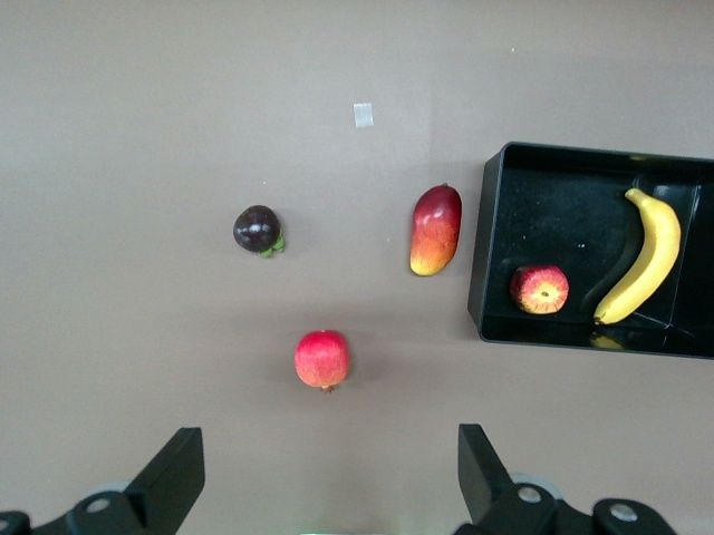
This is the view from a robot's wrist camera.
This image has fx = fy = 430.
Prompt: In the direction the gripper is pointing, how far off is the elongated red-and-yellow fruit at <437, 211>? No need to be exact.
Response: About 39 centimeters.

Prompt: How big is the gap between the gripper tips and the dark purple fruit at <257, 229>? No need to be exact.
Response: About 42 centimeters.

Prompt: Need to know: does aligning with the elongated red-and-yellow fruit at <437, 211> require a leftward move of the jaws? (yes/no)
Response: No.

